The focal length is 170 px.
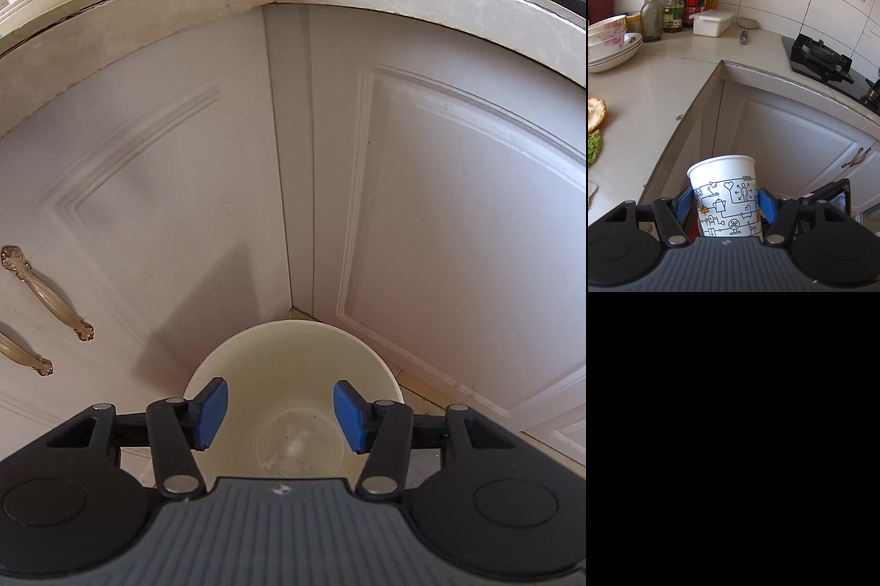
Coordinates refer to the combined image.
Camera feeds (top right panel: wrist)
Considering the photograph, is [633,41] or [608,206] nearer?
[608,206]

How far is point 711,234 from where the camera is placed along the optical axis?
120mm

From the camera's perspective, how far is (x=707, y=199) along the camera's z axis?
0.413 ft

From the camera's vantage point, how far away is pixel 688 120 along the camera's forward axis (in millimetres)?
240

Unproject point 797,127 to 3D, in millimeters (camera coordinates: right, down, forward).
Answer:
(208, -61, 520)

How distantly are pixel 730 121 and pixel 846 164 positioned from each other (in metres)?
0.51

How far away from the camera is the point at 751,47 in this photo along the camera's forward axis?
45.2 centimetres

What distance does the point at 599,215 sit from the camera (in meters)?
0.12

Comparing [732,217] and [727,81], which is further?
[727,81]

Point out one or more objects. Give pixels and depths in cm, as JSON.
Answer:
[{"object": "white box", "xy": [712, 22], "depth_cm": 41.4}, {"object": "spatula", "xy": [746, 26], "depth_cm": 62.4}, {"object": "gas stove", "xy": [822, 58], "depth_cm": 49.5}, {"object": "white paper cup", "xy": [725, 192], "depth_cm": 12.4}]

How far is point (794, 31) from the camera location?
66.5 centimetres

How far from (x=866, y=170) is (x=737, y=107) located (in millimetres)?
666

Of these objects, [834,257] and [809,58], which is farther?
[809,58]

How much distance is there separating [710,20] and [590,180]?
515 millimetres

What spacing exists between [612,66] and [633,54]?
89mm

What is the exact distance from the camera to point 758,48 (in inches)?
17.94

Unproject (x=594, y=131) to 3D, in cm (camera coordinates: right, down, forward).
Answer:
(-19.3, -2.2, 17.2)

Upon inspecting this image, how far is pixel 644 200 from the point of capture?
14.9 centimetres
